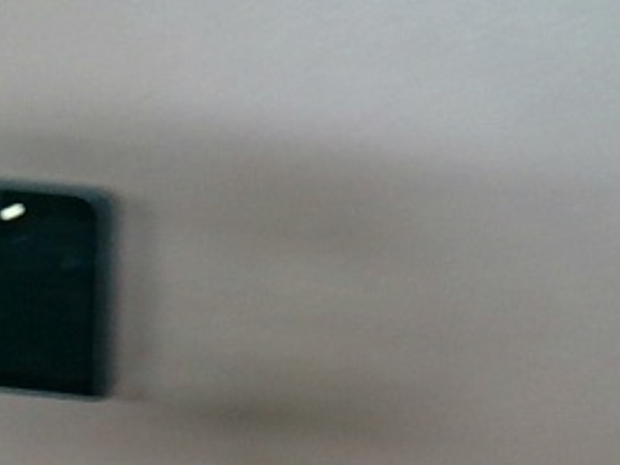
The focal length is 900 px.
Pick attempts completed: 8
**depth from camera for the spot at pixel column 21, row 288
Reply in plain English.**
Looks like 0.337m.

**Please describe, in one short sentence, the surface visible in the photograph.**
The surface is plain, pale and greyish, with soft shadows across it.

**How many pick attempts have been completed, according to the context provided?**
8 pick attempts

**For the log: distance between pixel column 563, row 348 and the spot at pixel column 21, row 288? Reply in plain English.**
It's about 0.209m.

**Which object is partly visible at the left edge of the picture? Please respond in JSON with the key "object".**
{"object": "dark, rounded-corner device resembling a phone"}

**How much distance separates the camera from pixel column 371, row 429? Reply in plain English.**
The camera is 0.355m from pixel column 371, row 429.

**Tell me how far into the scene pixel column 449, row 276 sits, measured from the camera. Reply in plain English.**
Estimated at 0.343m.

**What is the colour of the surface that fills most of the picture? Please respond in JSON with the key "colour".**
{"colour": "grey"}

